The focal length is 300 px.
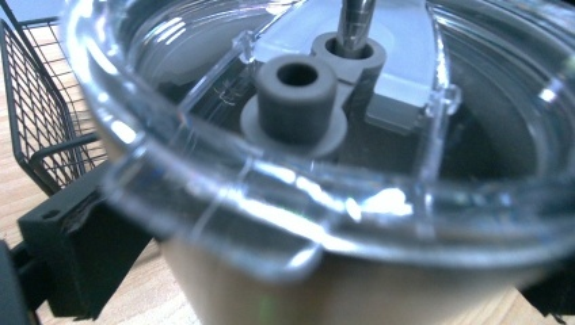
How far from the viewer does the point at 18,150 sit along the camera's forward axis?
123 millimetres

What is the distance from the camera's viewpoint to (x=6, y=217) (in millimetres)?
192

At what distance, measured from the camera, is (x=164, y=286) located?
0.17m

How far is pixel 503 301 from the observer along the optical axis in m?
0.18

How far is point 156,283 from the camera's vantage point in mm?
173

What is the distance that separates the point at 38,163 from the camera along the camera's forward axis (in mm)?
125

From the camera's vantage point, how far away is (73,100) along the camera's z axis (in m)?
0.26

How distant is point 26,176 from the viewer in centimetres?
21.4
